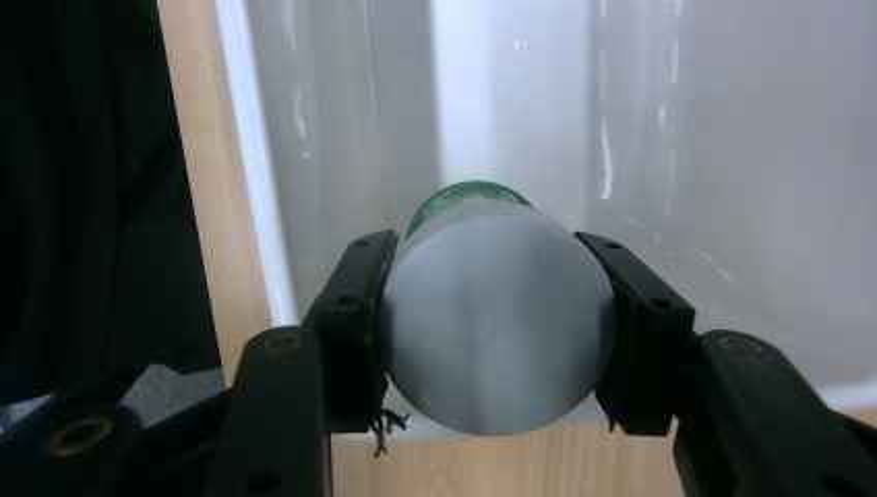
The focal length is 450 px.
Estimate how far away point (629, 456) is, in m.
0.28
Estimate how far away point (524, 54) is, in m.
0.22
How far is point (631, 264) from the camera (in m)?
0.09
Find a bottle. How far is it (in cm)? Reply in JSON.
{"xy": [497, 317], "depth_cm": 8.0}
